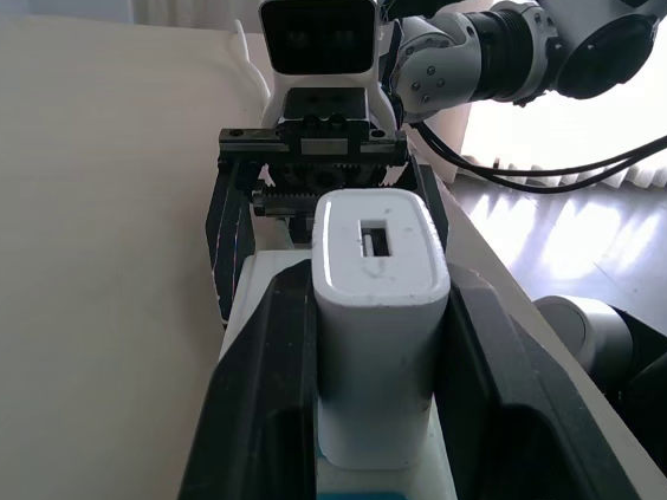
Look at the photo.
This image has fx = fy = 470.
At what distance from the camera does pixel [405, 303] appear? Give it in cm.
7.2 centimeters.

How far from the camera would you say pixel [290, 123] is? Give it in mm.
182 millimeters.

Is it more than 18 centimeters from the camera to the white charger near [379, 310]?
No.

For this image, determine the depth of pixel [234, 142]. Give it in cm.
17.9 centimeters.

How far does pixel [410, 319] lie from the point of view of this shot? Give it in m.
0.073 meters.

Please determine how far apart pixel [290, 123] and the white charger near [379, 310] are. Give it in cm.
12.7 centimeters.

